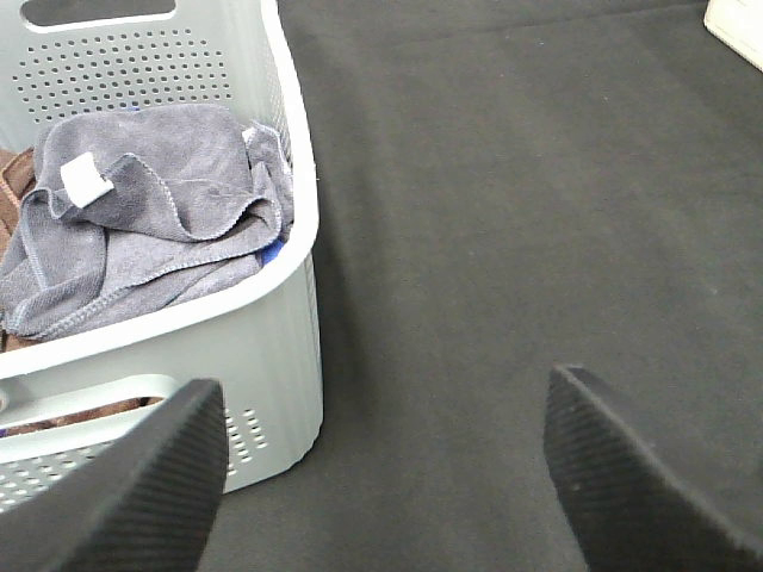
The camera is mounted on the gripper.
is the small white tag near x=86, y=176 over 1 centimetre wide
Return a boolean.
True
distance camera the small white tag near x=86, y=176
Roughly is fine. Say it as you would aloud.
Thirty-seven centimetres
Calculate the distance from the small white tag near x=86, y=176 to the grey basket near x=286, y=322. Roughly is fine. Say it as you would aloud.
Twenty centimetres
